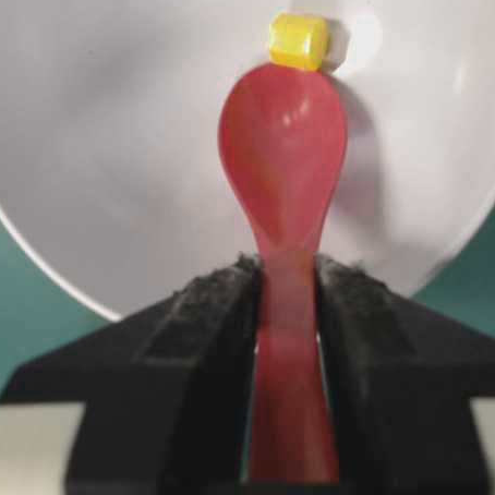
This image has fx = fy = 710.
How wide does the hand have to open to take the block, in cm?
Close to 1.9cm.
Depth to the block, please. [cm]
Around 20.1cm.
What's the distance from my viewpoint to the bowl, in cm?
It's 21.6cm away.
